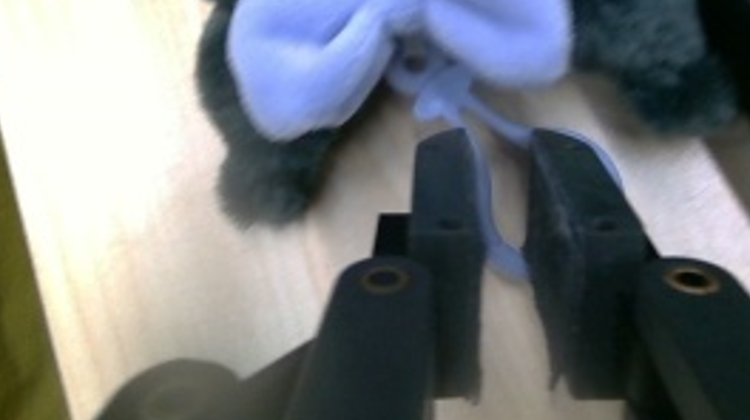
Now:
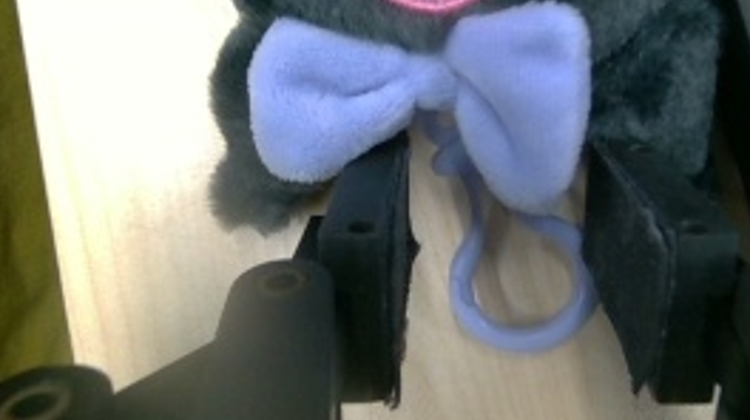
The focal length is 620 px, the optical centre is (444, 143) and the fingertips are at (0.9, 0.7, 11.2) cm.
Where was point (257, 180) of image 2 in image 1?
[258, 164]
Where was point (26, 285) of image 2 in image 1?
[21, 366]
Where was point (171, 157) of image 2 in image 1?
[155, 163]
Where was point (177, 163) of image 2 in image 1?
[164, 169]
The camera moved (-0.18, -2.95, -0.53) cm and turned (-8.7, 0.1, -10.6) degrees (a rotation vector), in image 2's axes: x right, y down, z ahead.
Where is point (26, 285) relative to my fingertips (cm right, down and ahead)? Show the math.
Match in image 1: (21, 366)
Lens distortion: small
Corrected for the turn = (21, 366) rotated by (8.7, -0.1, 10.6) degrees = (9, 187)
Disparity in y = 187 - 285 = -98 px
Pixels from centre = 187 - 143 = 44 px
Depth = (focal length * move down - pixels from centre * move ahead) / disparity = (620 * (-2.95) - 44 * (-0.53)) / (-98) = (-1829 - (-23.32)) / (-98) = -1805.68 / (-98) = 18.4 cm
Right of the camera = (x - centre x) * depth / focal length = (26 - 444) * 18.4 / 620 = -12.4 cm
Down from the camera = (y - centre y) * depth / focal length = (285 - 143) * 18.4 / 620 = 4.2 cm
From the fingertips = (right, down, depth) - fingertips = (-12.4, 4.2, 18.4) - (0.9, 0.7, 11.2) = (-13.3, 3.5, 7.2) cm
Between the fingers? no
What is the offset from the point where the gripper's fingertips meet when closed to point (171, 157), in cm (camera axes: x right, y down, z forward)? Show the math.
Match in image 1: (155, 163)
Lens distortion: small
Corrected for the turn = (155, 163) rotated by (8.7, -0.1, 10.6) degrees = (160, 14)
Disparity in y = 14 - 157 = -143 px
Pixels from centre = 14 - 143 = -129 px
Depth = (focal length * move down - pixels from centre * move ahead) / disparity = (620 * (-2.95) - (-129) * (-0.53)) / (-143) = (-1829 - 68.37) / (-143) = -1897.37 / (-143) = 13.3 cm
Right of the camera = (x - centre x) * depth / focal length = (171 - 444) * 13.3 / 620 = -5.9 cm
Down from the camera = (y - centre y) * depth / focal length = (157 - 143) * 13.3 / 620 = 0.3 cm
From the fingertips = (right, down, depth) - fingertips = (-5.9, 0.3, 13.3) - (0.9, 0.7, 11.2) = (-6.8, -0.4, 2.1) cm
Between the fingers? no
